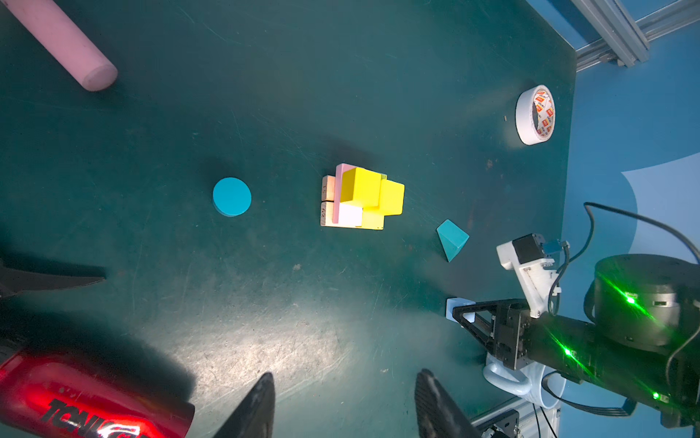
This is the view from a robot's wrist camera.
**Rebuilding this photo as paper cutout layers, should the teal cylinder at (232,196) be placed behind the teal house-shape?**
no

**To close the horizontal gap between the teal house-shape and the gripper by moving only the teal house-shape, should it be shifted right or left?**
left

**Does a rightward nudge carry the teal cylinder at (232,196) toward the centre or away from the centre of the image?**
toward the centre

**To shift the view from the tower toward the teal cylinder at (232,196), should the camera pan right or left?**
left

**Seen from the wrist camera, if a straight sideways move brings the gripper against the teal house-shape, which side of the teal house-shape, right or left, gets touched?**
left

